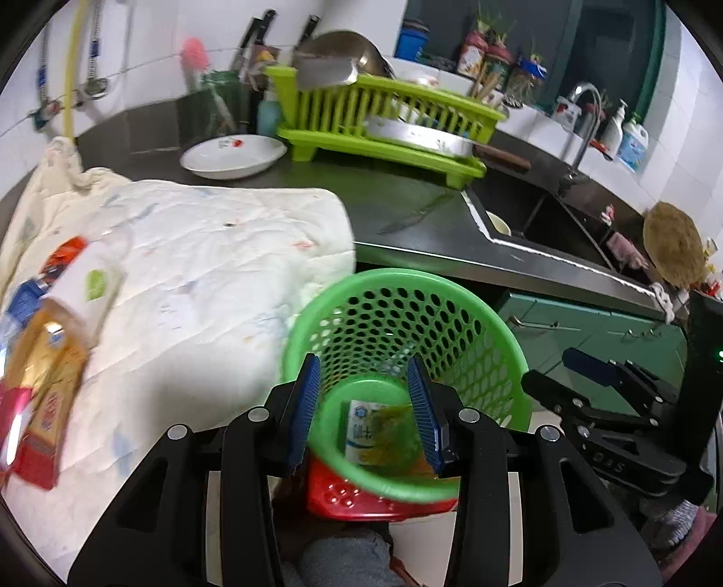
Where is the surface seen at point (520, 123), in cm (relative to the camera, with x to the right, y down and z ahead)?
(47.0, -50.2, 62.3)

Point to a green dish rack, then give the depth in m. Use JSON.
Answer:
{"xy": [343, 144], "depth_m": 0.424}

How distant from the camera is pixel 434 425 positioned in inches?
2.98

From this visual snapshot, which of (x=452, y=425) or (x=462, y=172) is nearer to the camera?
(x=452, y=425)

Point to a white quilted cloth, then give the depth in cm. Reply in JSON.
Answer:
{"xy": [204, 253], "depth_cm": 25.4}

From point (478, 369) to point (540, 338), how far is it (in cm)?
24.9

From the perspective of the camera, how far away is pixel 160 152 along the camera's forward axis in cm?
44.6

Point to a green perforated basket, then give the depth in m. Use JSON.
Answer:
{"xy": [488, 334], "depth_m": 0.336}

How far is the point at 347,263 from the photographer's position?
1.047ft

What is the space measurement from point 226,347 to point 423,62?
807 millimetres

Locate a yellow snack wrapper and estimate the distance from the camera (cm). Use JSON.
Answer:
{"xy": [393, 436], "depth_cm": 40.7}

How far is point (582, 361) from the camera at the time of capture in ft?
0.579

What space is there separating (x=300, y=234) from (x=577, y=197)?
0.953m

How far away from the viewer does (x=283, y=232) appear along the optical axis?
0.293 metres

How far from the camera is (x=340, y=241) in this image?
311 mm

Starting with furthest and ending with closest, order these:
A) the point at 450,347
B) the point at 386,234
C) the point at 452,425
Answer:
the point at 450,347, the point at 386,234, the point at 452,425

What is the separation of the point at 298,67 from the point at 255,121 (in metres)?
0.279

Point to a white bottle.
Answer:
[88,285]

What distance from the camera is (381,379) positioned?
49.7 cm

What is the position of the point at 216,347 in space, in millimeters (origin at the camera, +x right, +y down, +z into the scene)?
(-116, 43, 195)

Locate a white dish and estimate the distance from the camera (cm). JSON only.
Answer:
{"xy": [233, 156], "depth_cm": 43.2}

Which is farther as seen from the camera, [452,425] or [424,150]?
[424,150]

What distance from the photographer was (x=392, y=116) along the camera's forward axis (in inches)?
15.81
